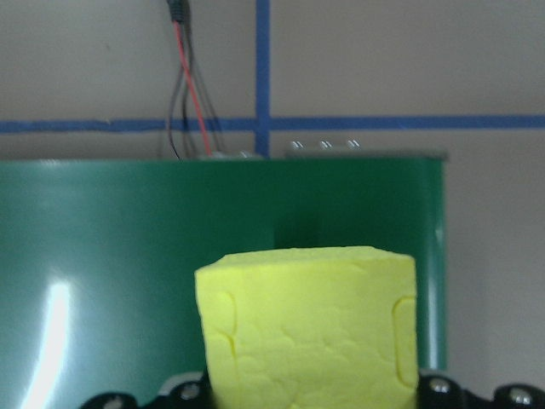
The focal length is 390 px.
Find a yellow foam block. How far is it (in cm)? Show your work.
Location: (309, 327)
Edges: (204, 331), (414, 327)
Apparent span = √((414 − 204)² + (331 − 327)²) = 210 px
Physical span ≈ 5.9 cm
Depth = focal length × physical span / apparent span = 390 × 5.9 / 210 = 11.0 cm
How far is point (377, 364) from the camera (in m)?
0.11
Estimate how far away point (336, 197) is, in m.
0.19
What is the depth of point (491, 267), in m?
0.25
